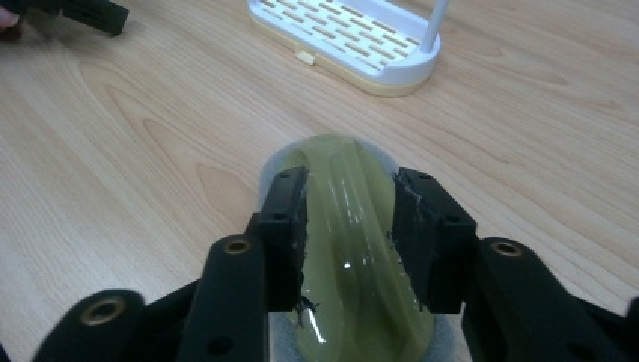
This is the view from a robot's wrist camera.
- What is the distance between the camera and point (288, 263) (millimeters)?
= 77
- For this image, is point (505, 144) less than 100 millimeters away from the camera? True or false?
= False.
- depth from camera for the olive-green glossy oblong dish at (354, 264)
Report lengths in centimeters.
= 11.9
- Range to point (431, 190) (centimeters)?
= 8.9
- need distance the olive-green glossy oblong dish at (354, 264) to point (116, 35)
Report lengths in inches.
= 11.1
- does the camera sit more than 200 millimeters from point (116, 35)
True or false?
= True.
